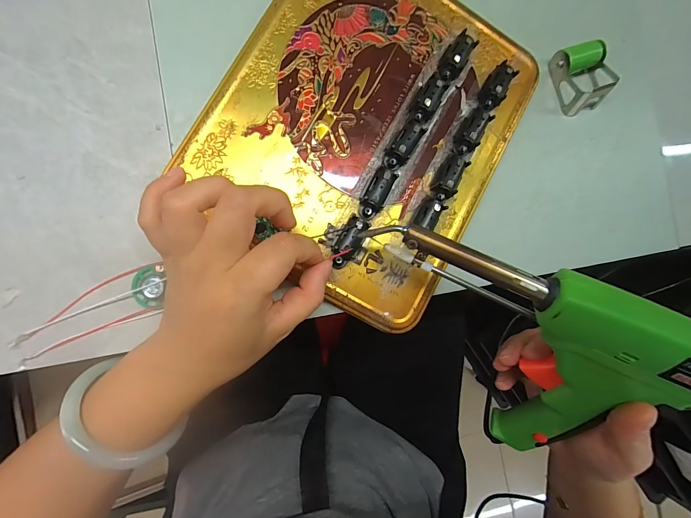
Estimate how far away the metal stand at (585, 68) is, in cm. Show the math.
Edge pixels: (573, 45), (594, 108)
True size ≈ 5.3 cm
Size in the image = sqrt((594 - 573)^2 + (108 - 45)^2) = 66 px
Focal length ≈ 330 px
Depth = focal length * true size / size in the image = 330 * 5.3 / 66 = 26.5 cm
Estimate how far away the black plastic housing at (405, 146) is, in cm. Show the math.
Edge pixels: (419, 124), (389, 169)
True size ≈ 3.7 cm
Size in the image = sqrt((419 - 389)^2 + (169 - 124)^2) = 54 px
Depth = focal length * true size / size in the image = 330 * 3.7 / 54 = 22.6 cm
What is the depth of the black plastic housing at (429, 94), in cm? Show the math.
Edge pixels: (439, 75), (413, 120)
True size ≈ 3.6 cm
Size in the image = sqrt((439 - 413)^2 + (120 - 75)^2) = 52 px
Depth = focal length * true size / size in the image = 330 * 3.6 / 52 = 22.8 cm
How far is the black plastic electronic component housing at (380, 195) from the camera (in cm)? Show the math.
Edge pixels: (388, 169), (364, 218)
True size ≈ 3.7 cm
Size in the image = sqrt((388 - 364)^2 + (218 - 169)^2) = 55 px
Depth = focal length * true size / size in the image = 330 * 3.7 / 55 = 22.2 cm
